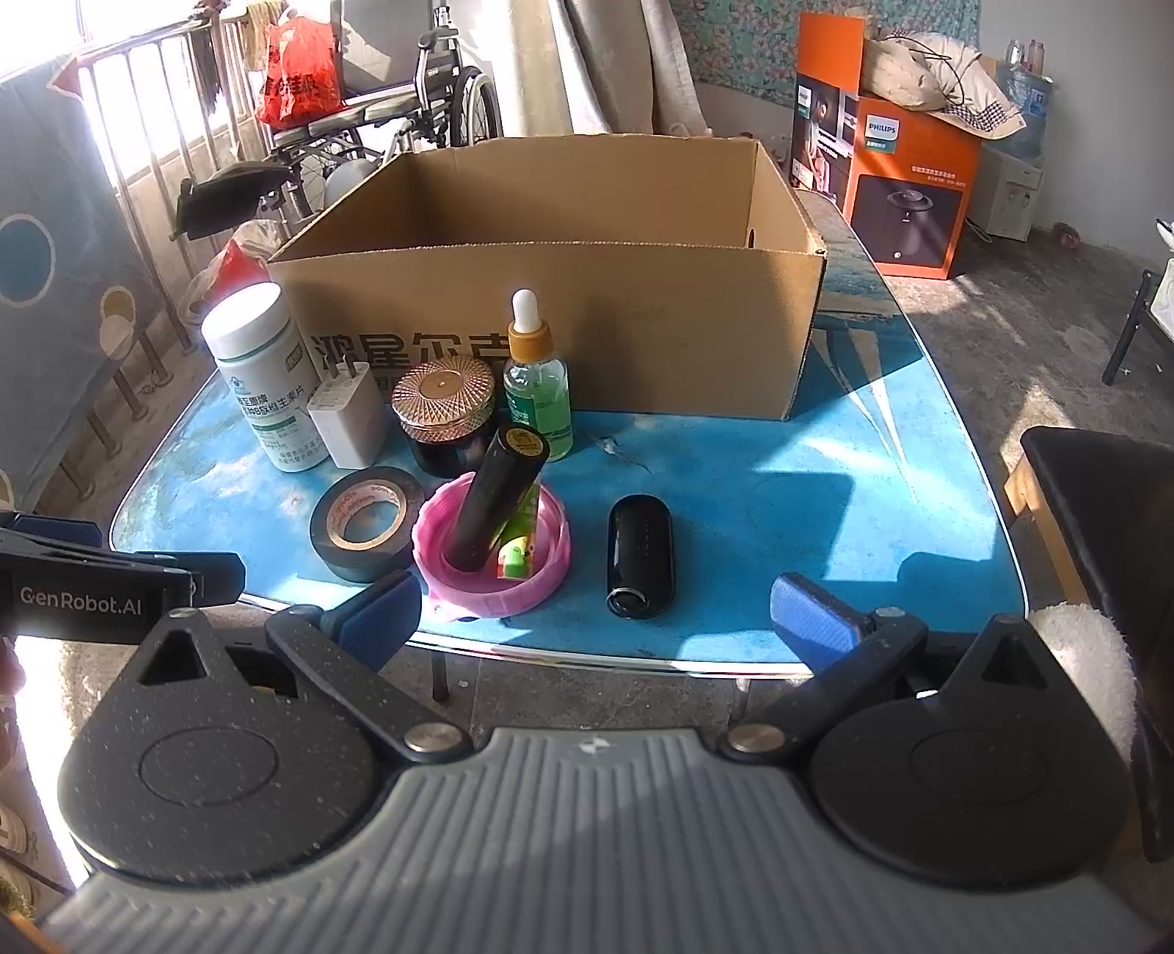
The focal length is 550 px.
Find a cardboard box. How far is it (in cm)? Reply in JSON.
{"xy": [674, 263], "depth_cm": 25.1}
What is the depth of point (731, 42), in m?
1.529
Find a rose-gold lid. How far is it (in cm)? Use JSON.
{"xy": [442, 398], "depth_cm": 27.9}
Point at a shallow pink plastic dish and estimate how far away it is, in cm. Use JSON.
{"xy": [458, 594], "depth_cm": 22.5}
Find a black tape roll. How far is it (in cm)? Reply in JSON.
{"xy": [365, 561], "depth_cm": 24.8}
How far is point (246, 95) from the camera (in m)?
1.381
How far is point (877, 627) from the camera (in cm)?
8.6
